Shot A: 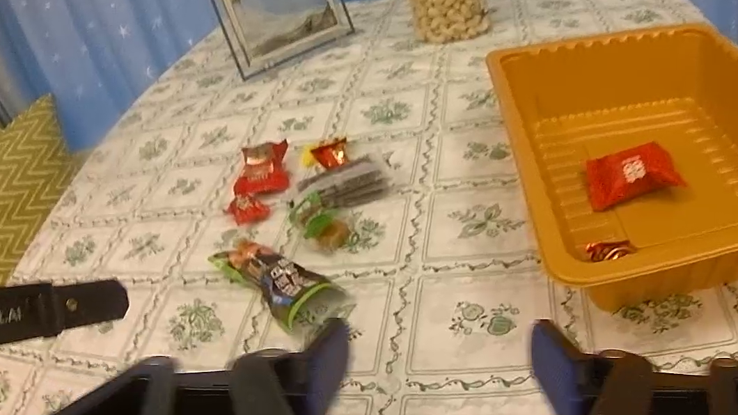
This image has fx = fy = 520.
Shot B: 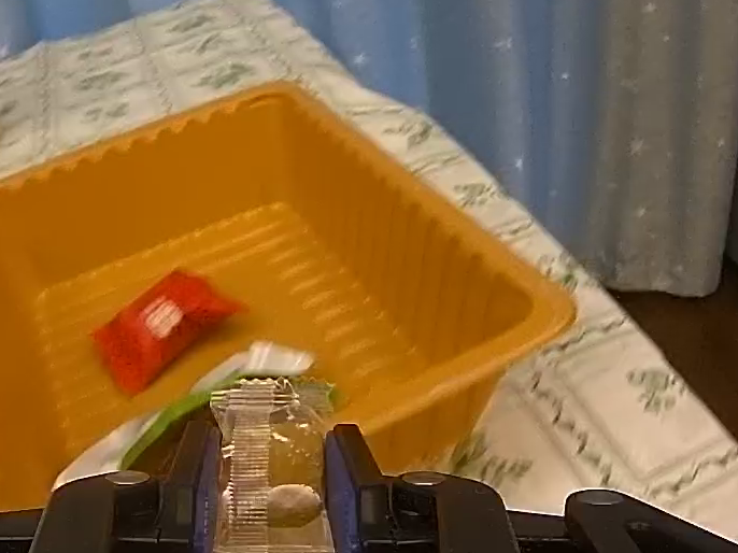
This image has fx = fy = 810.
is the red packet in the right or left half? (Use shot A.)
Right.
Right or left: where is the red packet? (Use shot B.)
Left.
